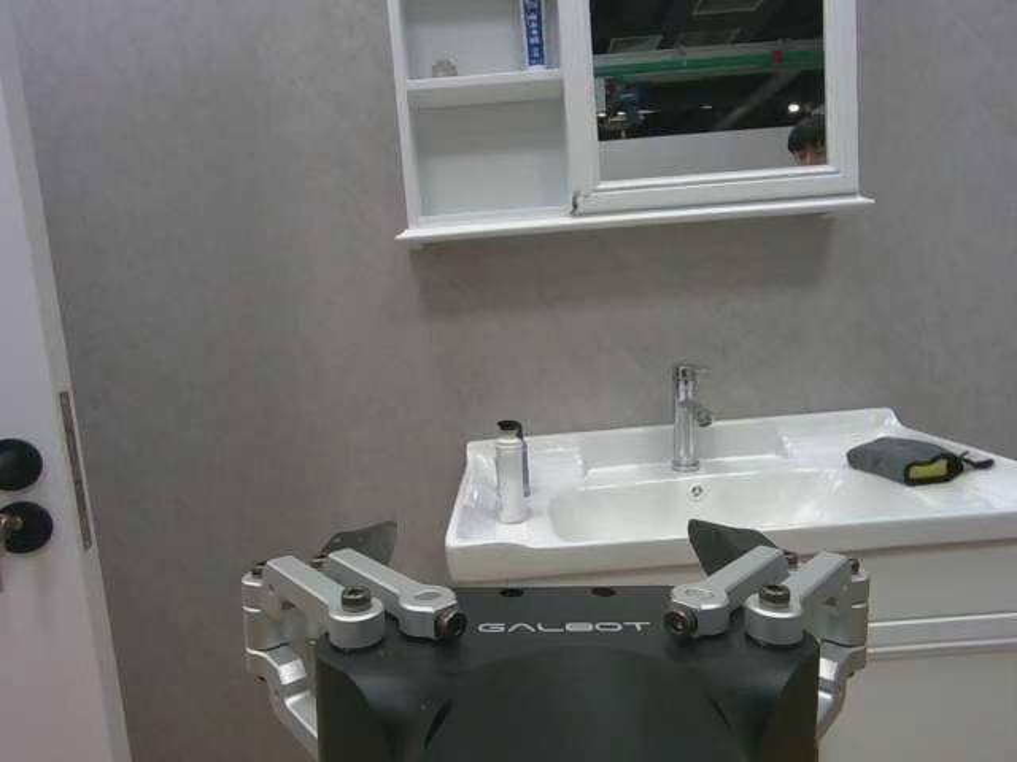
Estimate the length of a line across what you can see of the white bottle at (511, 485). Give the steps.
Actual size ≈ 13.1 cm
Endpoints: (508, 432), (514, 522)
Size in pixels = sqrt((514 - 508)^2 + (522 - 432)^2) = 90 px
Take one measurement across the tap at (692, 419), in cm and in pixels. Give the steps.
Actual size ≈ 19.2 cm
Endpoints: (692, 364), (692, 470)
Size in pixels = 470 - 364 = 106 px
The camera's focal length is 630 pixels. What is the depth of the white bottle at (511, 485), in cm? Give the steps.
Distance from the camera = focal length * actual size / size in pixels = 630 * 13.1 / 90 = 91.7 cm
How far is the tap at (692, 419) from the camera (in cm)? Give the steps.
Distance from the camera = focal length * actual size / size in pixels = 630 * 19.2 / 106 = 114.1 cm
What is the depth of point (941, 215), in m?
1.135
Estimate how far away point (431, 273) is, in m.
1.142
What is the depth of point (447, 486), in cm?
119.1
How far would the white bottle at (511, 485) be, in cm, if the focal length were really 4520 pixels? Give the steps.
Distance from the camera = focal length * actual size / size in pixels = 4520 * 13.1 / 90 = 657.9 cm
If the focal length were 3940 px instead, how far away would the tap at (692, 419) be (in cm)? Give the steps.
Distance from the camera = focal length * actual size / size in pixels = 3940 * 19.2 / 106 = 713.7 cm
